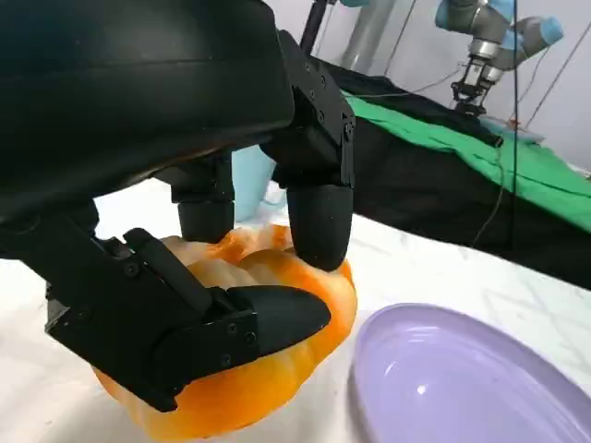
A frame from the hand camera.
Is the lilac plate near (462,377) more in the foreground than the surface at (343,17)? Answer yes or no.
Yes

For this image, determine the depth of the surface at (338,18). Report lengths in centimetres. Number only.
166.5

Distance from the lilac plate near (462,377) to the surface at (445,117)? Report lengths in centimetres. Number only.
86.4

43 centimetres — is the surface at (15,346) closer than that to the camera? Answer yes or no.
Yes

